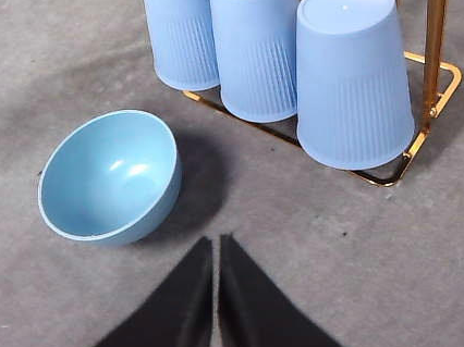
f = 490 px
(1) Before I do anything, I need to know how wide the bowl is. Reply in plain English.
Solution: 11.9 cm, roughly.
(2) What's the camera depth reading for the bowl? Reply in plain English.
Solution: 43.7 cm or so.
